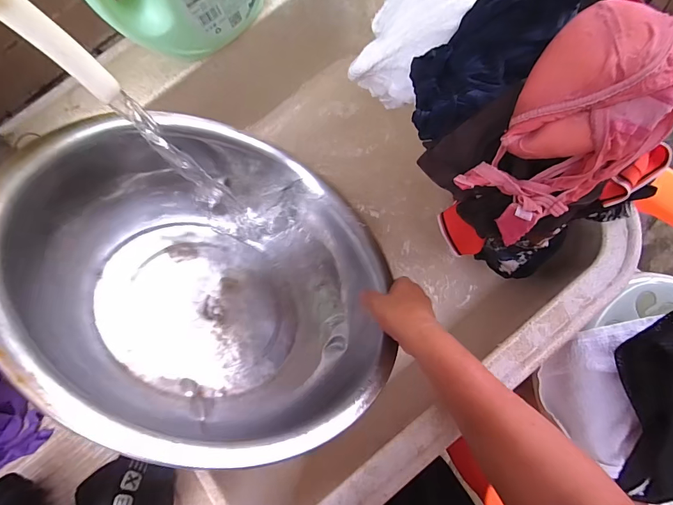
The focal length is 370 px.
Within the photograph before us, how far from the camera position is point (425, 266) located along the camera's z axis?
0.602 metres

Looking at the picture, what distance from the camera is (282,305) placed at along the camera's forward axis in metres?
0.537

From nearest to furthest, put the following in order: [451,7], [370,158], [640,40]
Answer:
[640,40] → [451,7] → [370,158]

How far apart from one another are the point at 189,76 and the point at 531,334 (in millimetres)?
500

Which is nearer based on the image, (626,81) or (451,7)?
(626,81)

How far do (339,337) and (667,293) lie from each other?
1.373 feet

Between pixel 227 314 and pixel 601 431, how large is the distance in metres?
0.481

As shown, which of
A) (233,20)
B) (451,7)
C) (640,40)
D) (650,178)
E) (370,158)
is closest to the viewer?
(640,40)

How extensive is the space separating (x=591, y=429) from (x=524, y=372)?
5.11 inches

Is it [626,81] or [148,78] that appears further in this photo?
[148,78]

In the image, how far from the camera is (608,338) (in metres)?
0.424

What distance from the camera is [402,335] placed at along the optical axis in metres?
0.389

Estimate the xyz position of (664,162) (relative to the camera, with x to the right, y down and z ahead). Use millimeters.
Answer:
(324, -88, 345)

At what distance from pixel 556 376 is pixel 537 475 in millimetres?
214

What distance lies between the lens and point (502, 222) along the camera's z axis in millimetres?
369

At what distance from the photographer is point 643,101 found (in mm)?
284

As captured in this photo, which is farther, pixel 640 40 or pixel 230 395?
pixel 230 395

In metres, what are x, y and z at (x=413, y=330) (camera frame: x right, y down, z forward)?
(0.081, 0.081, 0.381)

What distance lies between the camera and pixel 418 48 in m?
0.408

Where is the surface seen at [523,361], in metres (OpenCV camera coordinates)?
(0.207, 0.120, 0.396)

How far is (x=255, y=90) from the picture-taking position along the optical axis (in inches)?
21.96

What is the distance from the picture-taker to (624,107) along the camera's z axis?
288 mm

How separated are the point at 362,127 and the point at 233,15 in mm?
260
